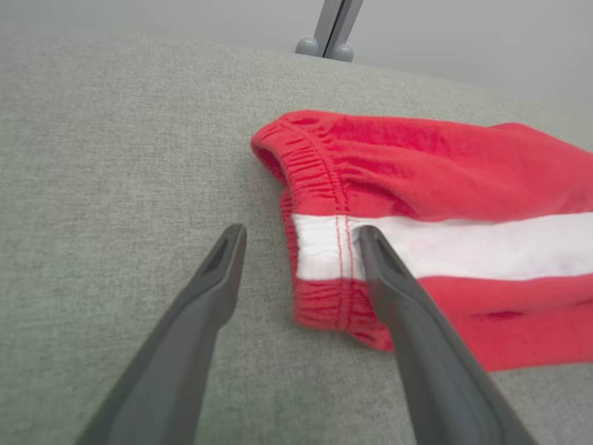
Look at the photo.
### If you measured from the camera, would the spot at pixel <97, 129> or the spot at pixel <299, 127> be closer?
spot at pixel <299, 127>

### Checking: how far is the spot at pixel <263, 223> from my camera right now, in m? Leave out the unit.
0.143

### How far is the spot at pixel <388, 21> beyond the spot at pixel <548, 274> as seen from the camera, in m? Leave out the unit.
0.381

### What is the depth value of the spot at pixel <320, 157>, in m? Leave out the unit.
0.114

### Looking at this photo, what's the depth of the spot at pixel <330, 34>, in m? Leave out the unit.
0.519

### Tell me the distance between the spot at pixel <299, 127> and the spot at pixel <97, 129>. (in m) Leave out the unit.
0.105

